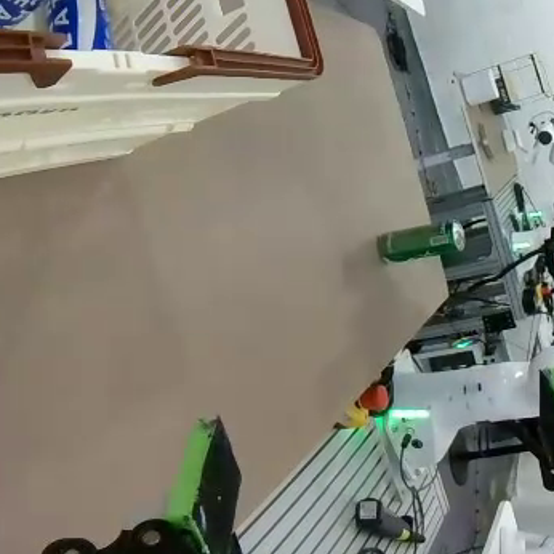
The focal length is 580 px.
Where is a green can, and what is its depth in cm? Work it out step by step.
Location: (401, 245)
Edges: (378, 249), (463, 236)
Span in pixels = sqrt((463 - 378)^2 + (249 - 236)^2) = 86 px
True span: about 14.8 cm
Distance = focal length * true span / span in pixels = 580 * 14.8 / 86 = 99.8 cm
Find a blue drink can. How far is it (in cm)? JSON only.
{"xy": [77, 5], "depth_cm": 39.8}
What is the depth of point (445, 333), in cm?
293.9
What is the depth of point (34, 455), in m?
0.325
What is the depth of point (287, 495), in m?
0.780
